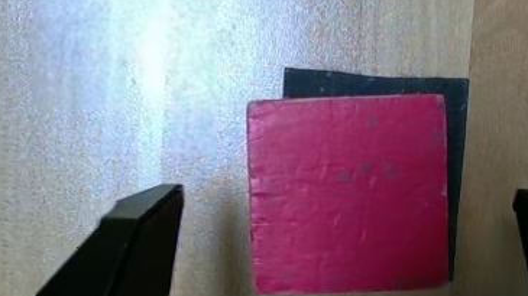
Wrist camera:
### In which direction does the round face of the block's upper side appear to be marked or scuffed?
The face is square, not round.

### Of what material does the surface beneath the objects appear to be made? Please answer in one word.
Wood

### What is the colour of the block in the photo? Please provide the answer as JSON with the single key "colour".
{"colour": "red"}

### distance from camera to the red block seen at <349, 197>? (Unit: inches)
Its depth is about 4.7 in.

